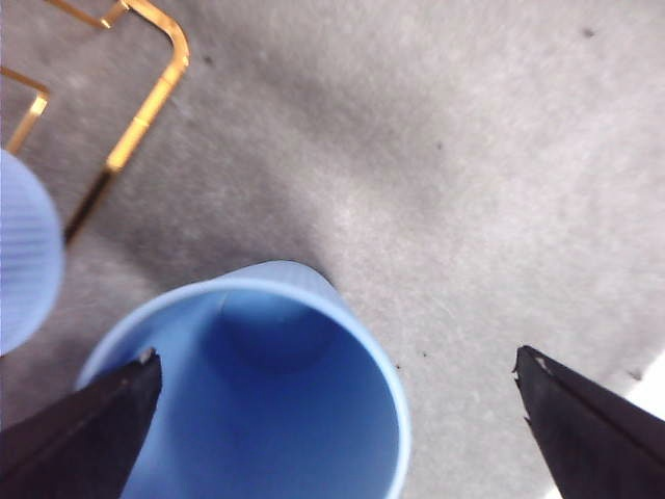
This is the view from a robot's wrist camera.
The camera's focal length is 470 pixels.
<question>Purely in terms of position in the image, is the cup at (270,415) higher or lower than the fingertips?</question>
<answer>lower</answer>
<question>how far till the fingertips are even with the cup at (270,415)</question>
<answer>5.0 cm</answer>
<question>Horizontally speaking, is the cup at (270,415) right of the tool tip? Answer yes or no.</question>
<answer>no</answer>
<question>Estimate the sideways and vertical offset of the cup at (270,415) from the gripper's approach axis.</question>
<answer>left by 2.9 cm; down by 5.8 cm</answer>
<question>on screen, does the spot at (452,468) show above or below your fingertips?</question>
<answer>below</answer>
